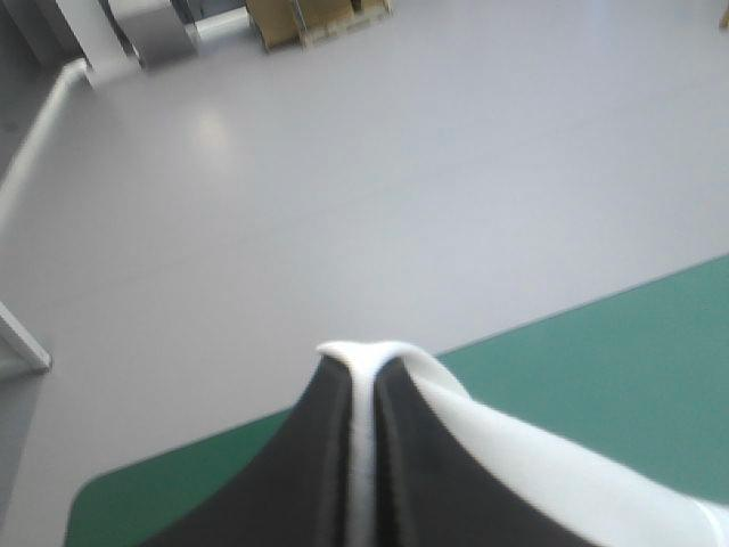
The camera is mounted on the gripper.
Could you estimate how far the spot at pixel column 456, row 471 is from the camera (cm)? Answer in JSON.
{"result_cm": 7.5}
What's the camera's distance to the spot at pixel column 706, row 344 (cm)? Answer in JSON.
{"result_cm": 63.7}
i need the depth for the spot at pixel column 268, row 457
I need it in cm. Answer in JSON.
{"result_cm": 8.0}
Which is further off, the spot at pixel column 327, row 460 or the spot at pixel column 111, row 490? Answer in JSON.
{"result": "spot at pixel column 111, row 490"}
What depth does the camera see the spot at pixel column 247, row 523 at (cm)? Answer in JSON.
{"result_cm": 6.2}
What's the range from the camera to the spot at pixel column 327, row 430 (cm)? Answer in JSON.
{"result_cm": 8.6}
